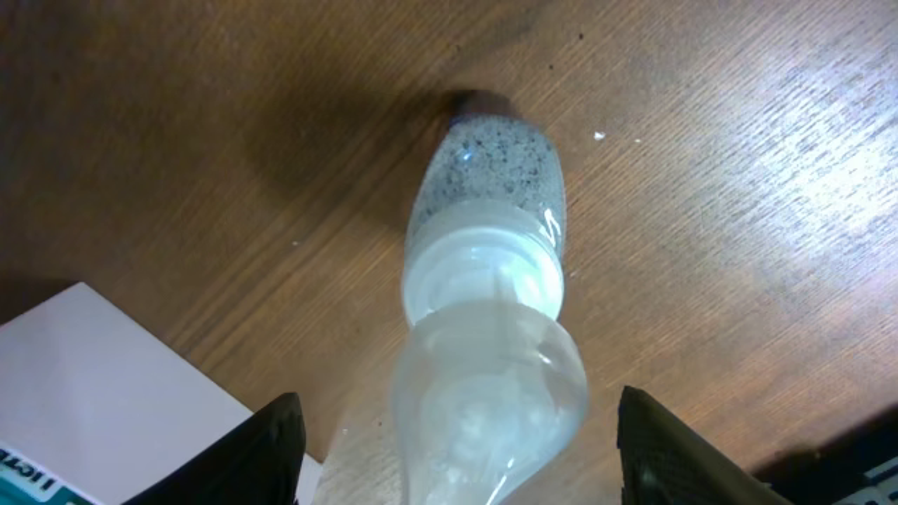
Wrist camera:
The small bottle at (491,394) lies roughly 2.4 centimeters from the fingertips.
